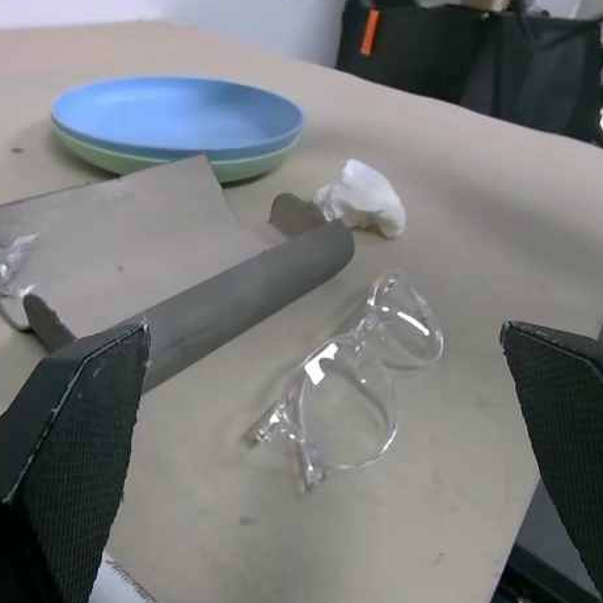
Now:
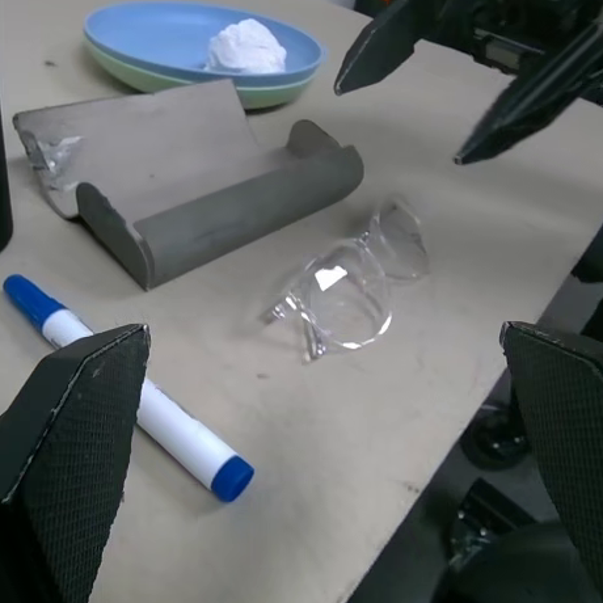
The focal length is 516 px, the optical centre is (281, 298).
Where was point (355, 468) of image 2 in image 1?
out of view
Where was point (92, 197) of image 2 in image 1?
[39, 309]
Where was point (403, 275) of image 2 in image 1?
[407, 366]
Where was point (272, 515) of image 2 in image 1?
out of view
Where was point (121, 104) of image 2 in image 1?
[83, 193]
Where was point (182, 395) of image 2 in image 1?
[147, 560]
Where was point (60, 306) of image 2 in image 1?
out of view
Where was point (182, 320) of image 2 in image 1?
[150, 451]
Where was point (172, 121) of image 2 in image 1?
[140, 207]
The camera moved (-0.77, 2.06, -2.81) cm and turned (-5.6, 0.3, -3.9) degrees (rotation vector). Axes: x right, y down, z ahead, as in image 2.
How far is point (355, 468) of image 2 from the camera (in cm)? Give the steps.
In image 1: out of view, so can't triangulate
Depth by eye ≈ 15.5 cm
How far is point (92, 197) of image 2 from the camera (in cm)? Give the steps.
In image 1: (39, 309)
Lens distortion: small
With the camera's turn undone = (39, 309) rotated by (5.6, -0.3, 3.9) degrees = (36, 242)
Disparity in x = 36 − 92 = -56 px
Pixels from centre = 36 − 281 = -245 px
Depth = (focal length × move right − pixels from centre × move ahead) / disparity = (516 × (-0.77) − (-245) × (-2.81)) / (-56) = (-397.32 − 688.45) / (-56) = -1085.77 / (-56) = 19.4 cm
